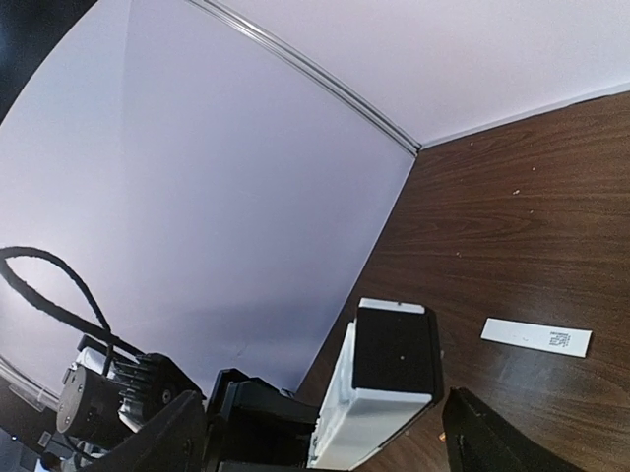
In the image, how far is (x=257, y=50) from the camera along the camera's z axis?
73.4cm

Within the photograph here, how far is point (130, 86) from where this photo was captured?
0.626m

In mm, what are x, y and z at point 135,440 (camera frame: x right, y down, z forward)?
(-44, 49, 61)

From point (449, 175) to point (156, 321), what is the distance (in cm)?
70.4

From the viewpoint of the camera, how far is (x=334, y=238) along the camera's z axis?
80.5 centimetres

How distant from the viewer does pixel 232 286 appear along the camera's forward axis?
718 millimetres

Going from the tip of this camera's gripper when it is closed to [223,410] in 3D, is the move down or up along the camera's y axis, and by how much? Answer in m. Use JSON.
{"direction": "down", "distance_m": 0.055}

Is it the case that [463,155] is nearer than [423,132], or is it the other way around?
[463,155]

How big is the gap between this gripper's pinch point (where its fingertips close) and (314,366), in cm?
66.0

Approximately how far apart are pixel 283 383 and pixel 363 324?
0.766m

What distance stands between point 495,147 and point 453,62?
183 mm

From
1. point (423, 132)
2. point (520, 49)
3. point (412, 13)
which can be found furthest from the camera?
point (423, 132)

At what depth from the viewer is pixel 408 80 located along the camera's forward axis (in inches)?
26.10

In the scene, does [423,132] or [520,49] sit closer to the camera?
[520,49]

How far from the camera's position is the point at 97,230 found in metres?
0.610

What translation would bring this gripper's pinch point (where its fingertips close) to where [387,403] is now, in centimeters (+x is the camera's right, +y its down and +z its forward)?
(1.4, -1.6, -2.3)

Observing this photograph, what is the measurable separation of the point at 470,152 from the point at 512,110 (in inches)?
5.07

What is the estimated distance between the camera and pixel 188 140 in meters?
0.681

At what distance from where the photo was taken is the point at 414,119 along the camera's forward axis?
2.563 feet

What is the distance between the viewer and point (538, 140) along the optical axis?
0.467m

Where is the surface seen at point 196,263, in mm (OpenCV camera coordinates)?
(-268, 63, 690)

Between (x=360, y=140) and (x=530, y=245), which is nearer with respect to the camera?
(x=530, y=245)

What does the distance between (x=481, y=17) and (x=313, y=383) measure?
0.768m

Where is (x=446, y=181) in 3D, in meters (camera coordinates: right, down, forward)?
(0.263, -0.110, 0.656)

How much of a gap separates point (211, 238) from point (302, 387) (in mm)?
390

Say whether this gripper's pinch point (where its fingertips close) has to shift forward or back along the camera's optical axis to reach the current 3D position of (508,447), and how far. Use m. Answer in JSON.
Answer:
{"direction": "back", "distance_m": 0.037}

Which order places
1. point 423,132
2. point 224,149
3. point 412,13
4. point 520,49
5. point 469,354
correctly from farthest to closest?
point 423,132
point 224,149
point 412,13
point 520,49
point 469,354
